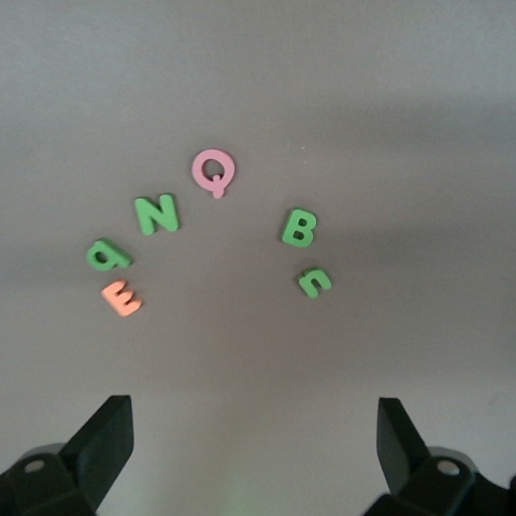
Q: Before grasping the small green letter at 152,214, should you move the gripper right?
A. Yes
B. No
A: B. No
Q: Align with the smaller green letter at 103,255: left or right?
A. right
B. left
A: B. left
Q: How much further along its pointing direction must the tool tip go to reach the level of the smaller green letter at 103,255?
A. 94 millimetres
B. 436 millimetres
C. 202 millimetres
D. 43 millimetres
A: C. 202 millimetres
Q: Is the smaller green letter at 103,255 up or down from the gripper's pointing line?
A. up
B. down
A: A. up
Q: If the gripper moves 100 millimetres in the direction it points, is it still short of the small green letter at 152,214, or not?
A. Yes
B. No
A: A. Yes
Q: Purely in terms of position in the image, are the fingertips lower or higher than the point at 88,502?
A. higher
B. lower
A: A. higher
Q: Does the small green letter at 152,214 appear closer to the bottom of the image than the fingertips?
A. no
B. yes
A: A. no
